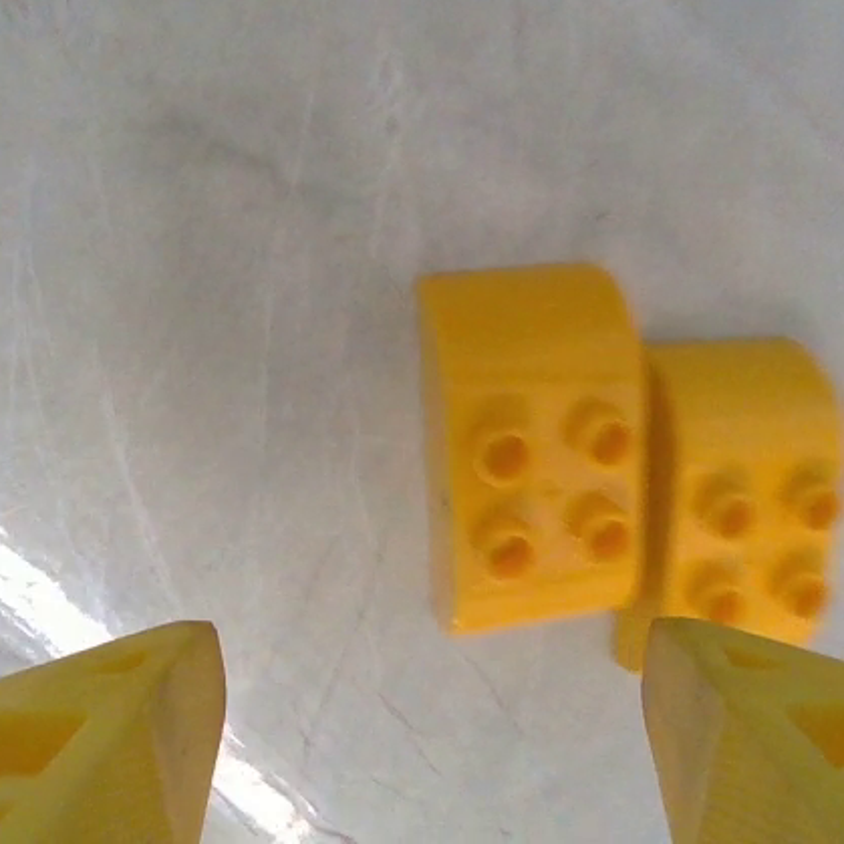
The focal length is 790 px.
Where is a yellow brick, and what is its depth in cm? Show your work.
Pixel: (744, 426)
Edges: (647, 498), (837, 519)
Size in pixels = √((837 − 647)² + (519 − 498)²) = 191 px
True size ≈ 3.3 cm
Distance = focal length × true size / size in pixels = 790 × 3.3 / 191 = 13.6 cm
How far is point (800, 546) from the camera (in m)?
0.134
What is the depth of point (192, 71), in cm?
11.5
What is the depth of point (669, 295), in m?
0.140
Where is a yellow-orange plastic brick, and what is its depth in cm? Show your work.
Pixel: (532, 351)
Edges: (527, 268), (544, 616)
Size in pixels = √((544 − 527)² + (616 − 268)²) = 348 px
True size ≈ 5.7 cm
Distance = focal length × true size / size in pixels = 790 × 5.7 / 348 = 12.9 cm
